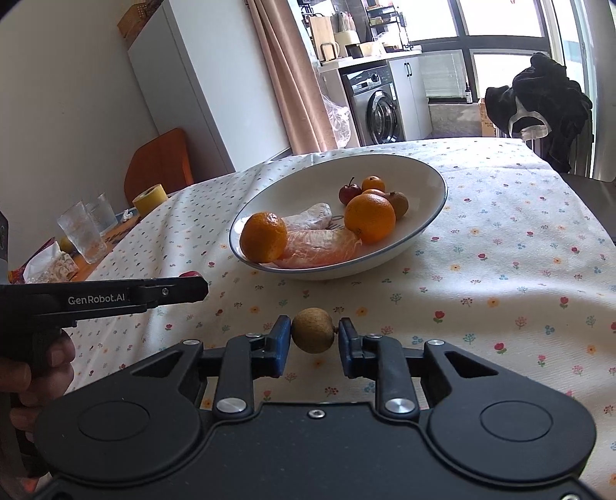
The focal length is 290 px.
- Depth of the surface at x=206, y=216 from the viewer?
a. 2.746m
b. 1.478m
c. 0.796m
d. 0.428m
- d. 0.428m
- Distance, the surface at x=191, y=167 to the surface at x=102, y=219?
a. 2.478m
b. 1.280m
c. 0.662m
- c. 0.662m
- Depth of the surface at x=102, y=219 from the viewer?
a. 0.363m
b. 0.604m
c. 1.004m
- b. 0.604m
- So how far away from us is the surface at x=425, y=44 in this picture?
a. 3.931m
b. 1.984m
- b. 1.984m
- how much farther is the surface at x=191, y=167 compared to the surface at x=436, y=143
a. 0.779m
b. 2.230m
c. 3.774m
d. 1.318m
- a. 0.779m
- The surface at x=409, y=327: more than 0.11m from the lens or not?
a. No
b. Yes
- b. Yes
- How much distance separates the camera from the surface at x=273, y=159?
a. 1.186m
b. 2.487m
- a. 1.186m
